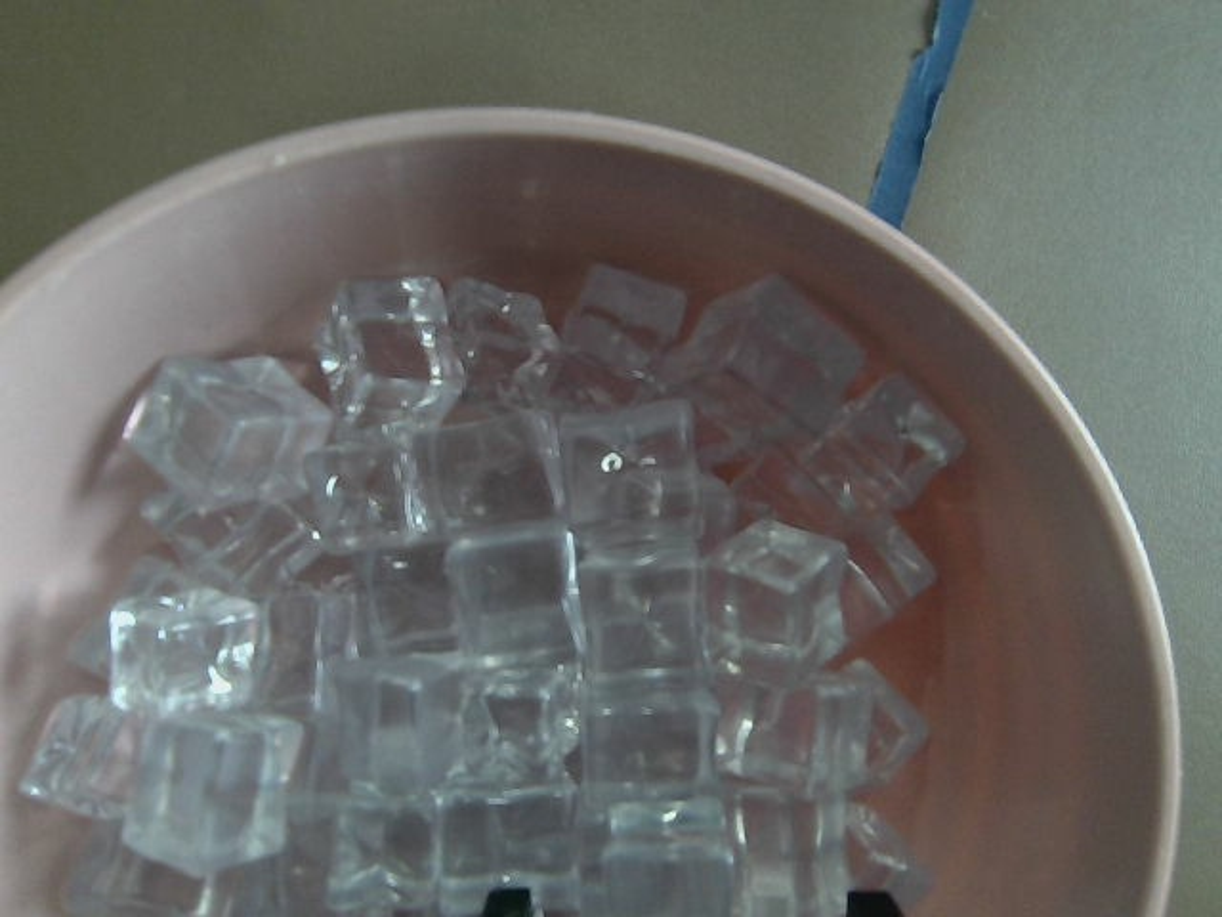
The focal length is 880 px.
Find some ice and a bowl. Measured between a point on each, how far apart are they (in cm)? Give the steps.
Ice: at (205, 810), depth ~ 15.3 cm
Bowl: at (1037, 803), depth ~ 16.0 cm
Gap in the image plane ~ 14.8 cm
Depth gap = 16.0 - 15.3 = 0.7 cm
Straight-line distance = sqrt(gap in the image plane**2 + depth gap**2) = sqrt(14.8**2 + 0.7**2) = 14.8 cm
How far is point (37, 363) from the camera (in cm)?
12.5
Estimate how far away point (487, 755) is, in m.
0.160
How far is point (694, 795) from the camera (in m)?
0.159
